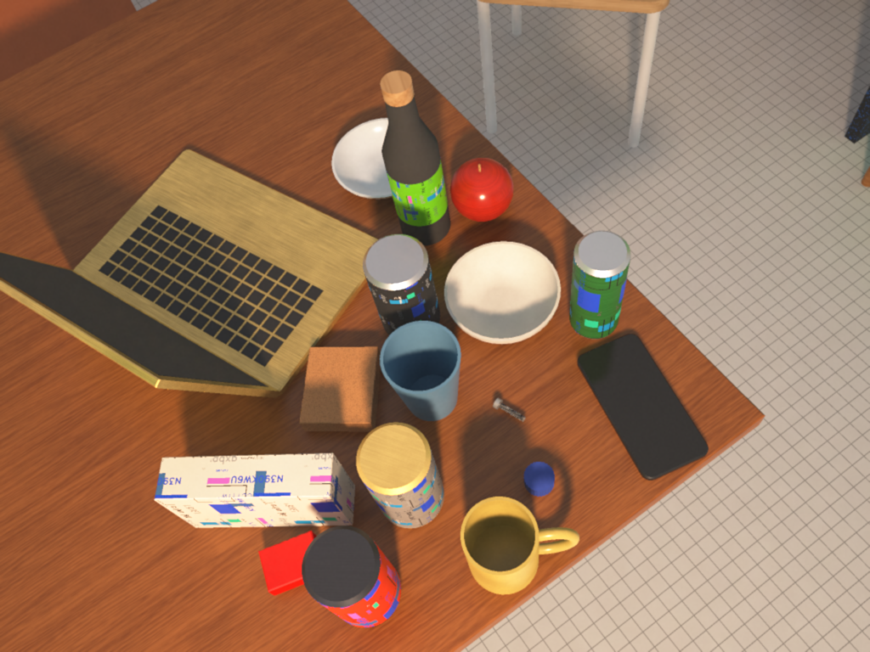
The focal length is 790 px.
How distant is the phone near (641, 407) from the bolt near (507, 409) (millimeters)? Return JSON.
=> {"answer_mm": 136}
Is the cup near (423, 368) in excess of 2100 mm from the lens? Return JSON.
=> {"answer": false}
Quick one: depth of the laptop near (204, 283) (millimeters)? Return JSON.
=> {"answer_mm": 929}
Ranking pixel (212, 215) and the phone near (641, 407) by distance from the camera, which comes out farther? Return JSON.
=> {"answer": "pixel (212, 215)"}
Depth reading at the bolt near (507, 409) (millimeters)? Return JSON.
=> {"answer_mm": 815}
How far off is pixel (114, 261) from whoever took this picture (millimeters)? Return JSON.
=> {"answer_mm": 958}
